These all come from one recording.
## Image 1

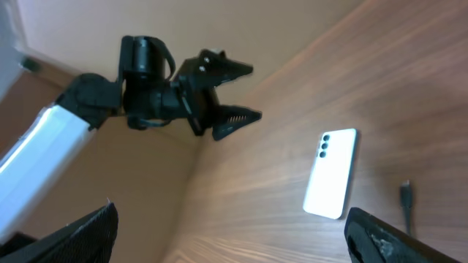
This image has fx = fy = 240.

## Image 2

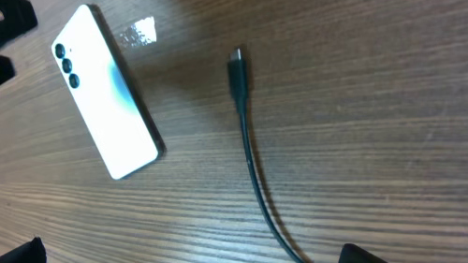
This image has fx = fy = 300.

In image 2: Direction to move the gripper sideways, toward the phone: left.
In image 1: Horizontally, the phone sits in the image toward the right.
